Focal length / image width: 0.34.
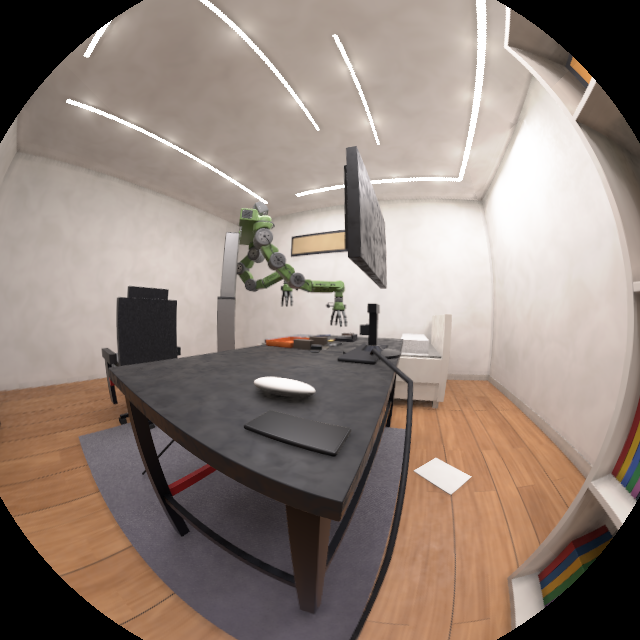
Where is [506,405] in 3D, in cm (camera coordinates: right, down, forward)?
(200.9, 92.1, 164.3)

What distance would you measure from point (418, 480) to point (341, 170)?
129.35 inches

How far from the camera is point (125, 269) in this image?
221.2 cm

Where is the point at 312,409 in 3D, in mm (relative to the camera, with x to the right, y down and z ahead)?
(-13, 157, 364)

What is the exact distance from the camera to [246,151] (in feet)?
6.517

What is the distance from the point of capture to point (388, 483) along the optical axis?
3.000ft

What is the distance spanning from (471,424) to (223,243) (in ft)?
15.911

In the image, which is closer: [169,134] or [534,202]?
[534,202]

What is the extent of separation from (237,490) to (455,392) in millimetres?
2552

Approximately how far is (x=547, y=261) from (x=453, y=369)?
209.7 cm

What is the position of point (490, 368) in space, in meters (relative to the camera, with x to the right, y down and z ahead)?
(2.544, 0.724, 2.543)

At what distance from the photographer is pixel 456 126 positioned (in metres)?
1.283

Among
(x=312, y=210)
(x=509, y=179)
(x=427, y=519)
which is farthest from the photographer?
(x=312, y=210)

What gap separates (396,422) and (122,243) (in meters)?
4.009

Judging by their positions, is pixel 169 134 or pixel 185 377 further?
pixel 169 134

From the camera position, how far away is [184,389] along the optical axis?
1.294ft

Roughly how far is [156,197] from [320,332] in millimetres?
3616

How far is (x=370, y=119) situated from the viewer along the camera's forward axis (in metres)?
1.464

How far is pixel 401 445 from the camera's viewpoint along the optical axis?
129.0 cm

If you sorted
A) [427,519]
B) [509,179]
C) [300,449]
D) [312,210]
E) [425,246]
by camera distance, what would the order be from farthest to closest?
[312,210] → [425,246] → [509,179] → [427,519] → [300,449]

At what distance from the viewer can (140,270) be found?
2451 millimetres

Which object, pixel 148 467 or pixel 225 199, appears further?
pixel 225 199

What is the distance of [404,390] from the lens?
79.13 inches
